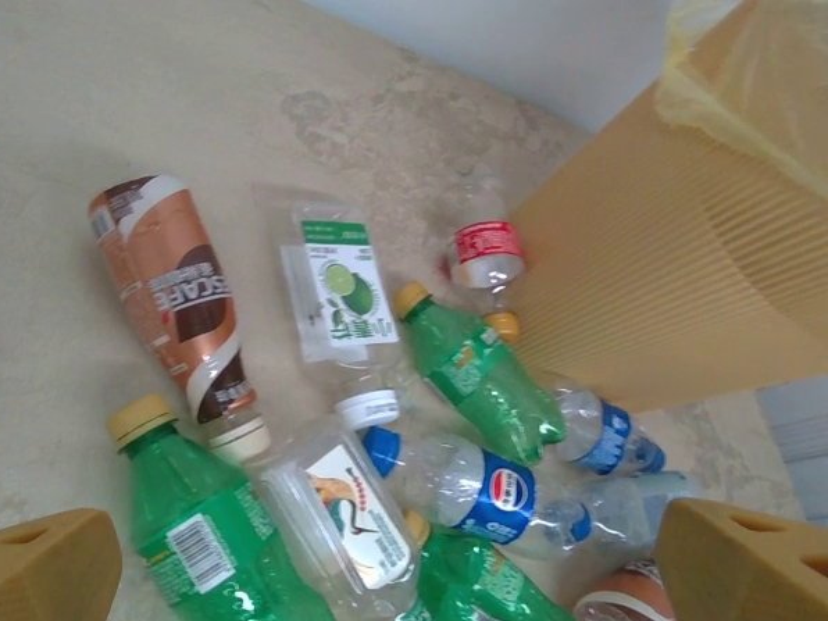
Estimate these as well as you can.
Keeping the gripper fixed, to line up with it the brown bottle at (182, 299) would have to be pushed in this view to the right.
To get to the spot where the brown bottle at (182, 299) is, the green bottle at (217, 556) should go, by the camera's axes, 3.1 centimeters to the left, 11.7 centimeters up and 4.4 centimeters forward.
